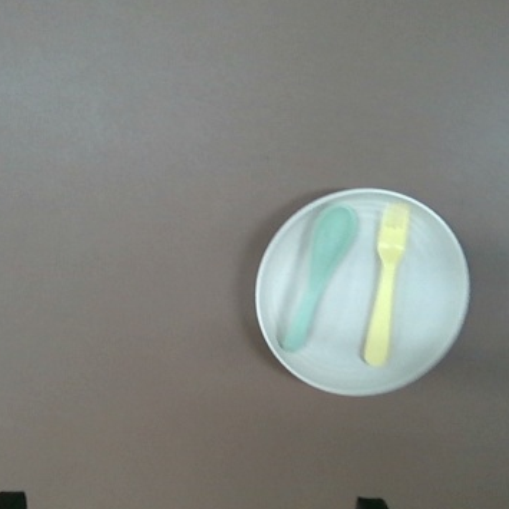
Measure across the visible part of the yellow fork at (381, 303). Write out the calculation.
Real size ≈ 16.1 cm
Endpoints: (371, 366), (398, 203)
Apparent size = sqrt((398 - 371)^2 + (366 - 203)^2) = 165 px
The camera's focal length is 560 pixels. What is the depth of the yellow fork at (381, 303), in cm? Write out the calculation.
Depth = focal length * real size / apparent size = 560 * 16.1 / 165 = 54.6 cm
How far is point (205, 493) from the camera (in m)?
0.62
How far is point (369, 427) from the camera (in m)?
0.59
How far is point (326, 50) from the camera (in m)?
0.49
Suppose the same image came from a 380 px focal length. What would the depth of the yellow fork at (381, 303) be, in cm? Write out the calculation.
Depth = focal length * real size / apparent size = 380 * 16.1 / 165 = 37.1 cm
